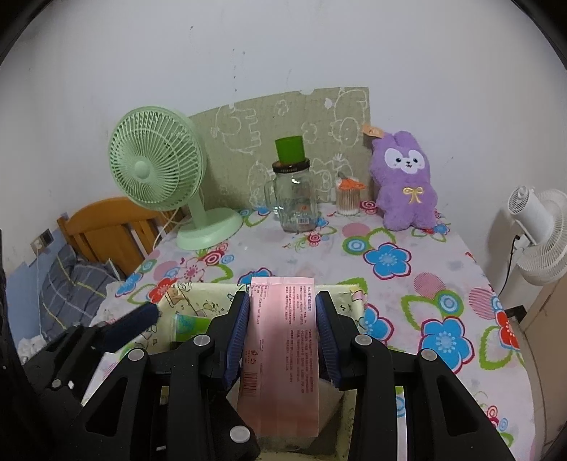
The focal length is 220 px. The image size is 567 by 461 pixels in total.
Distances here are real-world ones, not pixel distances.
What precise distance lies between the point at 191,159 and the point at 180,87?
29.3 centimetres

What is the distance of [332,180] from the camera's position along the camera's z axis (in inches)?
21.07

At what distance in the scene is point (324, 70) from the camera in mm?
397

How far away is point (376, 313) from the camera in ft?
0.843

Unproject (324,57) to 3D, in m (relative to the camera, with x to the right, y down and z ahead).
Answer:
(0.092, -0.386, 0.379)

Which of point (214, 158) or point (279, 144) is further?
point (214, 158)

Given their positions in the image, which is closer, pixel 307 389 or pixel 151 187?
pixel 307 389

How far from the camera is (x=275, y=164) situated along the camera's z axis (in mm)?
412

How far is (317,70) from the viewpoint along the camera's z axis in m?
0.400

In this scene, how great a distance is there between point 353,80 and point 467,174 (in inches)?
15.46

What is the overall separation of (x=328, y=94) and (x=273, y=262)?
1.263 feet

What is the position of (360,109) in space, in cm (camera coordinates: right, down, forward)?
(17.4, -27.8, 43.2)

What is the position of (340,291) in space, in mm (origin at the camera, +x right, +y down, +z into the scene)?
(50, 53, 183)

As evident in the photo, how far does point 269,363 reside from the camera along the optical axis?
9.8 centimetres

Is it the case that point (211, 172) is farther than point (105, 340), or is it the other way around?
point (211, 172)

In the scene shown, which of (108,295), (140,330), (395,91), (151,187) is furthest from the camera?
(108,295)

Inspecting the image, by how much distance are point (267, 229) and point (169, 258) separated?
0.782 ft

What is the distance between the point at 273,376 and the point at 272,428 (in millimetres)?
29

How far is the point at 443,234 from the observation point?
36.4 cm

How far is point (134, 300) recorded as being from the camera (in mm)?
346

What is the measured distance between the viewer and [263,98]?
17.89 inches

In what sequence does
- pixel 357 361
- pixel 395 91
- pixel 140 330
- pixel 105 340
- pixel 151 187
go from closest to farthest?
pixel 357 361 → pixel 105 340 → pixel 140 330 → pixel 151 187 → pixel 395 91

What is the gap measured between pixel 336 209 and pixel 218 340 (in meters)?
0.469
